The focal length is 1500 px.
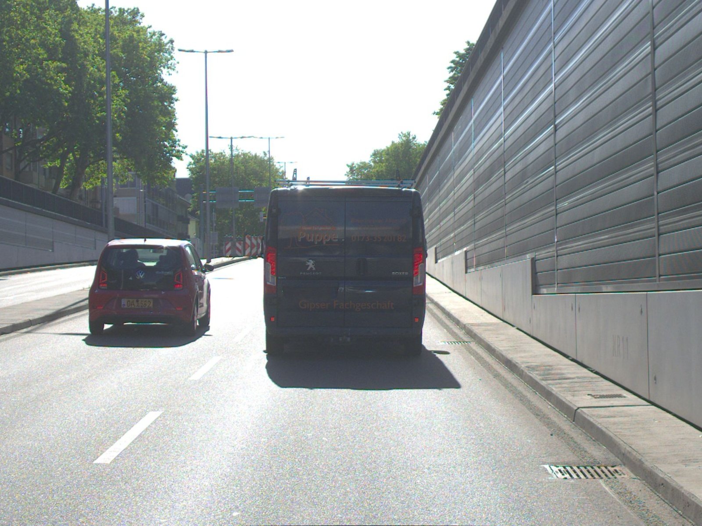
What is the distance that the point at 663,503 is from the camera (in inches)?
350

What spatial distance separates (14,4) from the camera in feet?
217

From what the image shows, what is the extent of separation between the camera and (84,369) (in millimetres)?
17285

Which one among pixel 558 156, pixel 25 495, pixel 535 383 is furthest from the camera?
pixel 558 156

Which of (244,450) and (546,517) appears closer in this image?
(546,517)

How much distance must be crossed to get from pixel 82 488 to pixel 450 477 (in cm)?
238

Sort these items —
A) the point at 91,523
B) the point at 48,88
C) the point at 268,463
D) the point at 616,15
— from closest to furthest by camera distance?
the point at 91,523, the point at 268,463, the point at 616,15, the point at 48,88

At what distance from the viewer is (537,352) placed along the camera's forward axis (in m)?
18.6

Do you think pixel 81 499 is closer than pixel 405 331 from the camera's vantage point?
Yes

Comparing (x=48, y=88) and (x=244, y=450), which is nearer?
(x=244, y=450)

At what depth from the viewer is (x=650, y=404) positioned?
12.8m

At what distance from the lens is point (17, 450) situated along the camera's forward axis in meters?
10.7

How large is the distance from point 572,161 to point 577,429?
6413mm

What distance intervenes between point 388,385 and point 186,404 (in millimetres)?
2721

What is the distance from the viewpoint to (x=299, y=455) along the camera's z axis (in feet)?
35.1

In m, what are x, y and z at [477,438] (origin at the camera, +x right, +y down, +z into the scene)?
(0.99, 1.37, 11.77)

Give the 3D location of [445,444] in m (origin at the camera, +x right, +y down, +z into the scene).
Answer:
(0.71, 1.36, 11.33)

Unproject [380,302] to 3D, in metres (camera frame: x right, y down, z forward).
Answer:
(0.35, 0.47, 18.16)

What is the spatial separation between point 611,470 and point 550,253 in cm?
1016

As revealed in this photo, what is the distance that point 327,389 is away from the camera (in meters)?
15.5

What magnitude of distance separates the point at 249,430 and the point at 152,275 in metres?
10.3

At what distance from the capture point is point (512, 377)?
16881mm

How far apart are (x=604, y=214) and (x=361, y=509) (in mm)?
7500
